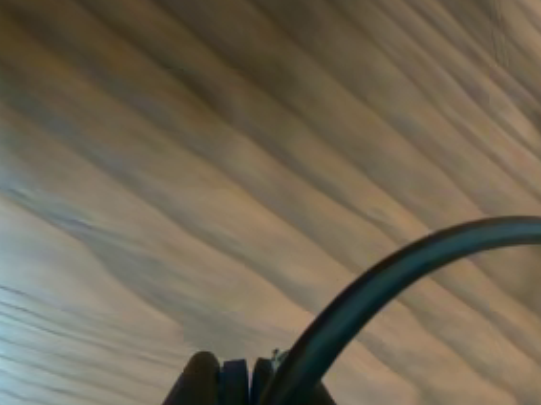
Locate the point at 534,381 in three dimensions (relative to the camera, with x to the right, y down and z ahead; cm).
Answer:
(8.6, 5.8, 20.8)

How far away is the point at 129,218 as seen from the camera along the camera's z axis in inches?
5.20

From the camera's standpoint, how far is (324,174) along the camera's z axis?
14.8 centimetres

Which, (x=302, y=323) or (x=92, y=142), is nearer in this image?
(x=92, y=142)

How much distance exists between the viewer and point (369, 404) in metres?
0.181

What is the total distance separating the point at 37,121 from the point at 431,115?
9.2cm

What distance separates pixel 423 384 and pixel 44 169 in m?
0.126

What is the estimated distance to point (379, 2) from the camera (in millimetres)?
137

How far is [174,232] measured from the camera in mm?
138

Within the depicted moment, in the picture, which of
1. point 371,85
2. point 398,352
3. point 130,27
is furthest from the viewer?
point 398,352

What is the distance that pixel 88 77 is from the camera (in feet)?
0.388

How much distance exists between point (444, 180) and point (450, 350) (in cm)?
5.5

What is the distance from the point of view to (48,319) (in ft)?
0.437

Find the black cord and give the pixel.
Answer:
(455, 253)

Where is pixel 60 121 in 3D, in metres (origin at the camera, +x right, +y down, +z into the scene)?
(-0.041, -0.016, 0.119)

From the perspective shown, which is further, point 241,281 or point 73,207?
point 241,281

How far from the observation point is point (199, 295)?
0.146 m

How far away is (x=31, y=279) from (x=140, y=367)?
3.5 centimetres
